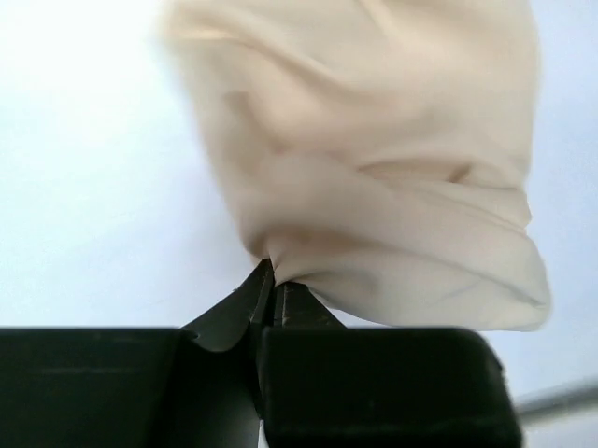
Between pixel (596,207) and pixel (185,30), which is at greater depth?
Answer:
Pixel (596,207) is further away.
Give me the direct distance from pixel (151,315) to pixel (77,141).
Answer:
5.7 in or so.
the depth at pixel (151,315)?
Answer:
Maybe 11.8 in.
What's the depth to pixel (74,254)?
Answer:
About 10.9 in.
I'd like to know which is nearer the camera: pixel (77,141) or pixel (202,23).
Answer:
Pixel (202,23) is nearer.
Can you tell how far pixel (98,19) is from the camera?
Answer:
I'd estimate 8.3 in.
